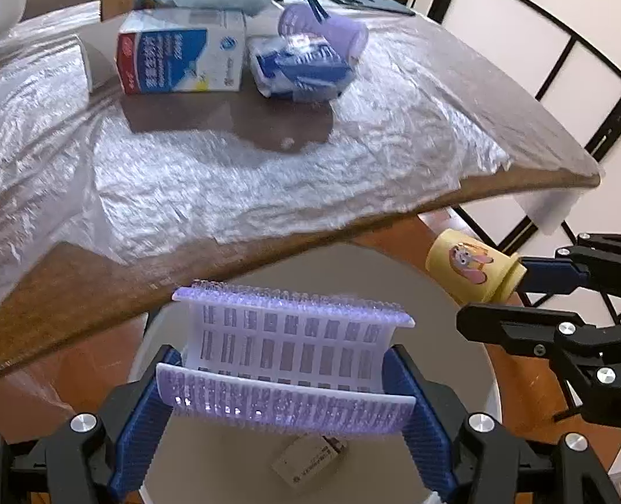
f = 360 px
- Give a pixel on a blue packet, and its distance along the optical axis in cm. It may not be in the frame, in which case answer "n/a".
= column 301, row 71, 18.5 cm
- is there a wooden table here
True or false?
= true
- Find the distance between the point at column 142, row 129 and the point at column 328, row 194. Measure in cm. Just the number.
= 10.6
